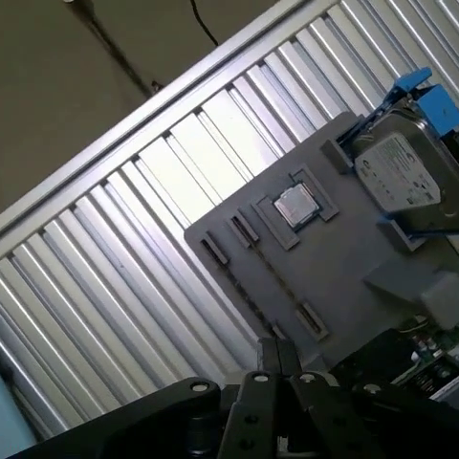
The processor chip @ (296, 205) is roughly 3.4 centimeters across.
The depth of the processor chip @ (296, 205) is 35.7 centimeters.
